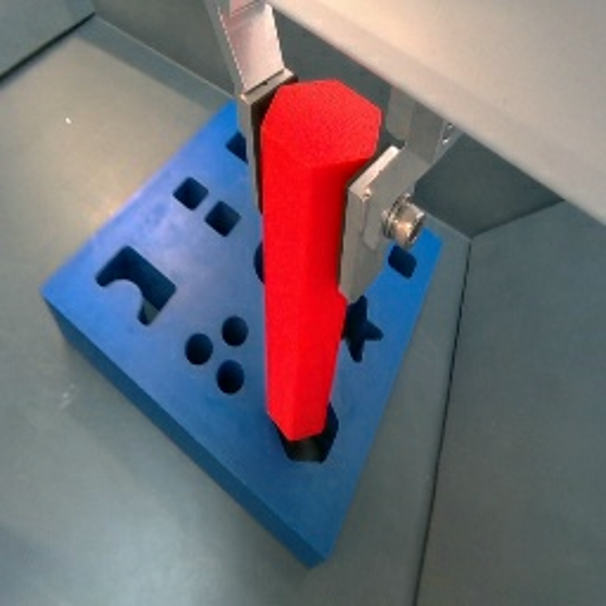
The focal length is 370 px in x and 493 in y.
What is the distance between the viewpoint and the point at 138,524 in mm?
245

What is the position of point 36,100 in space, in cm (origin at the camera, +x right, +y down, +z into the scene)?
(-27.4, -16.1, 38.7)

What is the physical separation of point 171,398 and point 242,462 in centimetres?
5.4

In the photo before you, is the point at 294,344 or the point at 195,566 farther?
the point at 195,566

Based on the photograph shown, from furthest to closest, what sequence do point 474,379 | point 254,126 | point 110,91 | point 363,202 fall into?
point 110,91 → point 474,379 → point 254,126 → point 363,202

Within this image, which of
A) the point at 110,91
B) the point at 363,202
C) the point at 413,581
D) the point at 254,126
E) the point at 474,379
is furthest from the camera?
the point at 110,91

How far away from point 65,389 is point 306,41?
0.336m

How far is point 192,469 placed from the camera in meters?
0.264

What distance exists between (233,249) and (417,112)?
20.8 centimetres

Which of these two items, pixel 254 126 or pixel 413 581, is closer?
pixel 254 126

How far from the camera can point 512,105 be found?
0.215 feet

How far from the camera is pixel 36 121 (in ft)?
1.230

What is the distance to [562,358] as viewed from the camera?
274 mm

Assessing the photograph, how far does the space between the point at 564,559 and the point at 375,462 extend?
123 millimetres

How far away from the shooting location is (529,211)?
1.243ft

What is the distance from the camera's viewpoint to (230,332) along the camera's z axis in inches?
10.82

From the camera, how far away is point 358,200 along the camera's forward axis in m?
0.110

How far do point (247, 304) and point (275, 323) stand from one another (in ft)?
0.355

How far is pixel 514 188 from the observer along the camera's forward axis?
37.3 centimetres

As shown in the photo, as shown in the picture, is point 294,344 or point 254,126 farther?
point 294,344

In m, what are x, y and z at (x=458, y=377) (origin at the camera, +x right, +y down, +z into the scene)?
(0.142, 0.049, 0.324)

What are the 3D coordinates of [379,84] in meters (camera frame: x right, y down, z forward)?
(0.087, -0.171, 0.382)

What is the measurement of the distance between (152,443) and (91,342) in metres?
0.070
